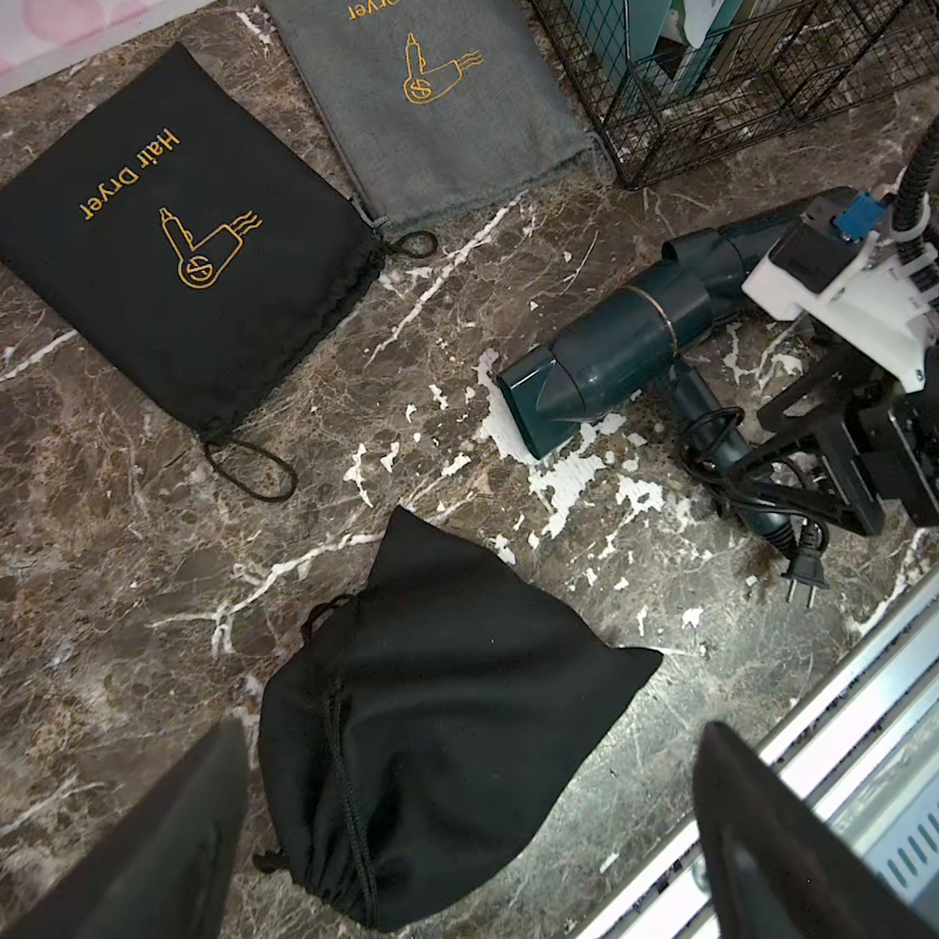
How far do I need to slide sideways to line up with the black pouch at (178, 235)? -> 21.5 cm left
Tell me the along-axis distance from the gripper's tips to the black pouch at (178, 235). -> ~38.3 cm
How much should the hand move up or down, in its own frame, to line up with the black pouch at (178, 235)? -> 0.9 cm up
